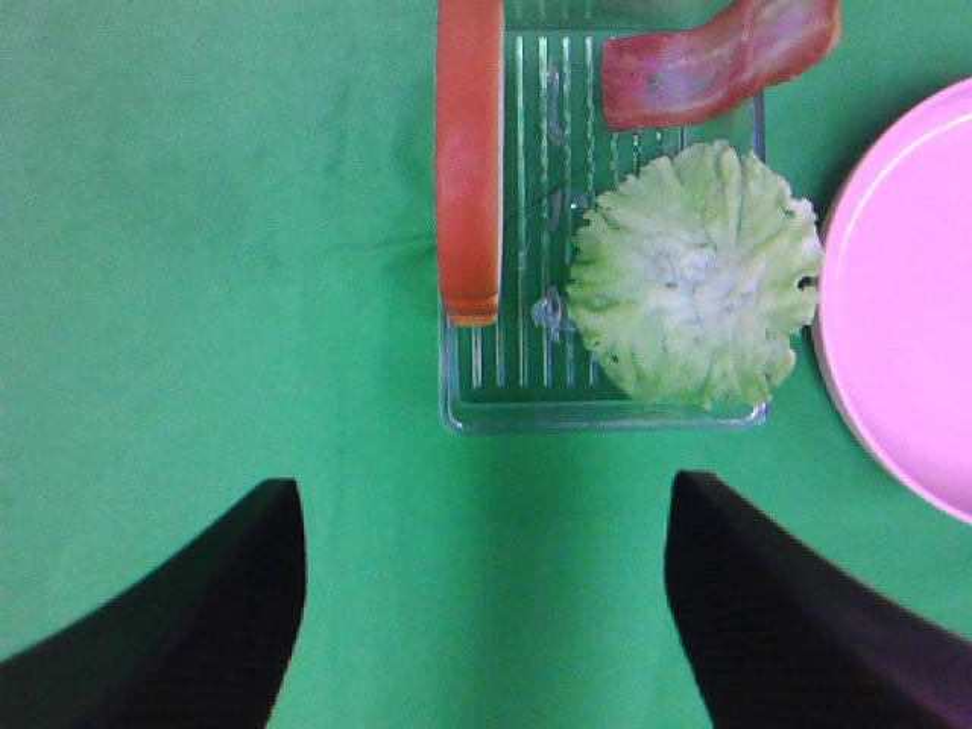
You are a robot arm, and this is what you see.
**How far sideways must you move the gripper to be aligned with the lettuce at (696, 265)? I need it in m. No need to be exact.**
0.10 right

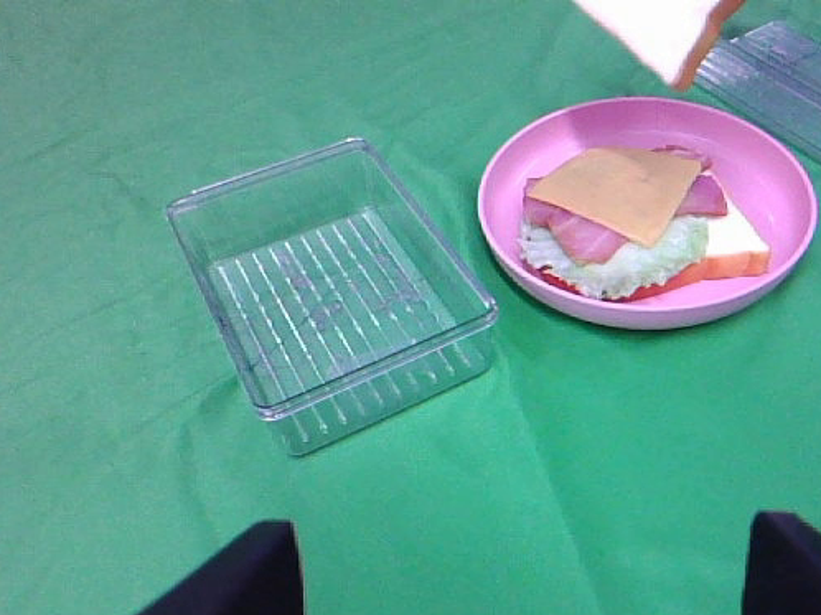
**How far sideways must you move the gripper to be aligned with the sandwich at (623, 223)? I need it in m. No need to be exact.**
0.07 right

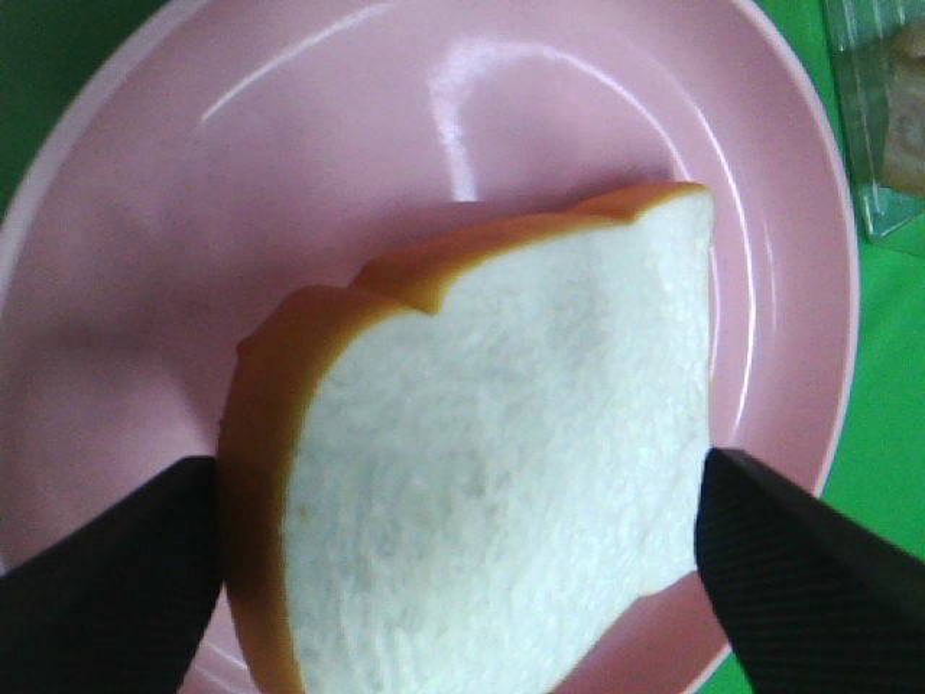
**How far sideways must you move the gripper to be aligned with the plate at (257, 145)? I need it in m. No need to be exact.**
0.04 left

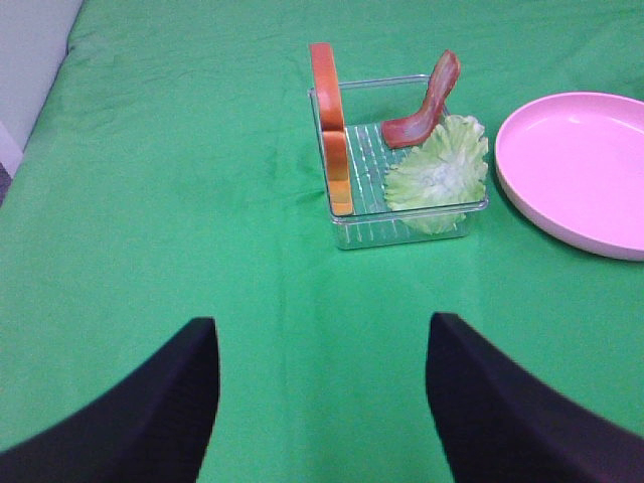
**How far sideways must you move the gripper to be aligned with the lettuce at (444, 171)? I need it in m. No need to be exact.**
0.12 right

